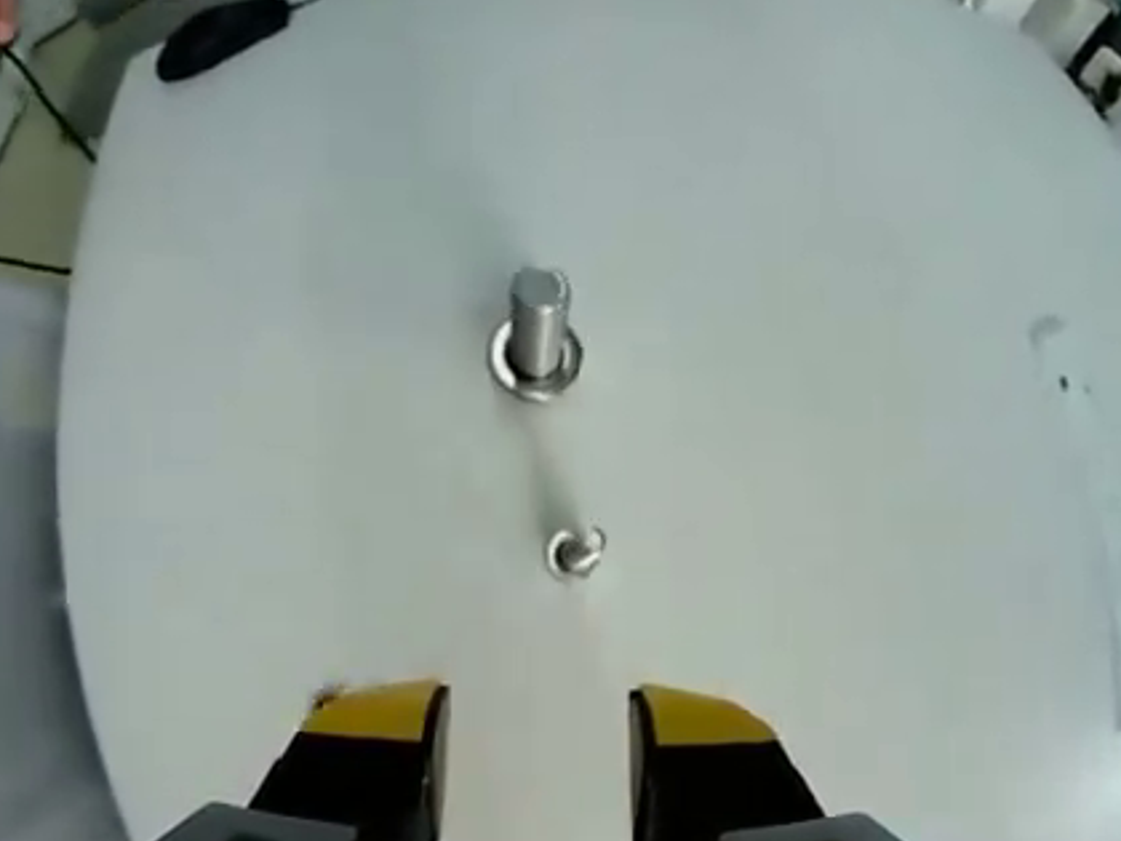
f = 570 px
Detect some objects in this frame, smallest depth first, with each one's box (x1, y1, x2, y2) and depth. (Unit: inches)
- silver metal bolt: [488, 267, 582, 403], 7.9 in
- silver metal bolt: [544, 526, 606, 579], 8.3 in
- metal ring: [488, 318, 585, 403], 8.5 in

